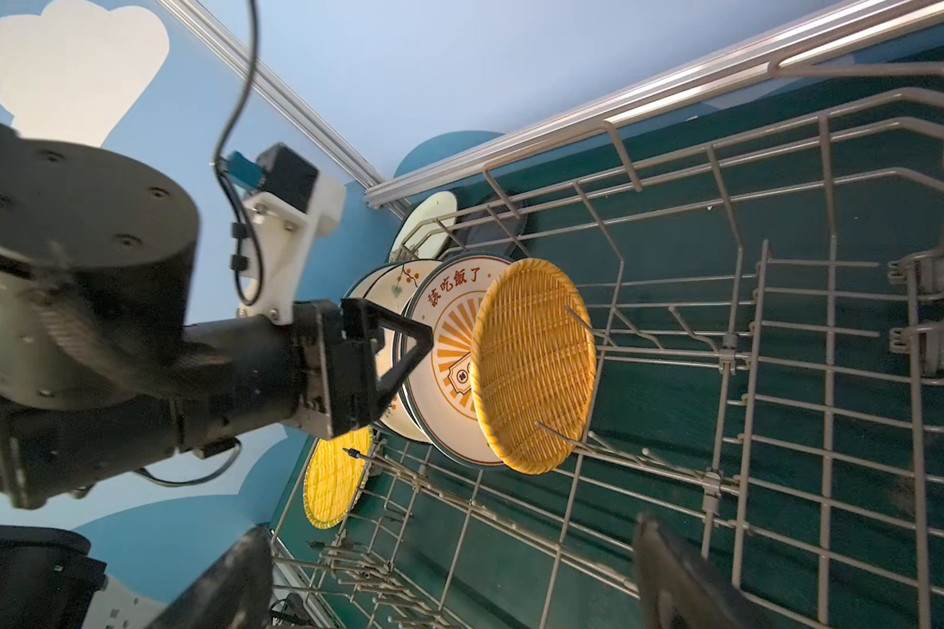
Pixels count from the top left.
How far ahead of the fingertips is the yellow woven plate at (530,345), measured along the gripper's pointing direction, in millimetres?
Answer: 246
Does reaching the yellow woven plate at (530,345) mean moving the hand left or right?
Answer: right
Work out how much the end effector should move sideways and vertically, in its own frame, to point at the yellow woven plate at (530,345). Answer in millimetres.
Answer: right: 84, then down: 92
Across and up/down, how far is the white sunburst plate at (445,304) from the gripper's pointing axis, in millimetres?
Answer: right: 8, then down: 74
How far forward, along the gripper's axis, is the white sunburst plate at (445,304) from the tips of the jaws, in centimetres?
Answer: 29.2
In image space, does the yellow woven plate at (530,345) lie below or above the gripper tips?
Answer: above
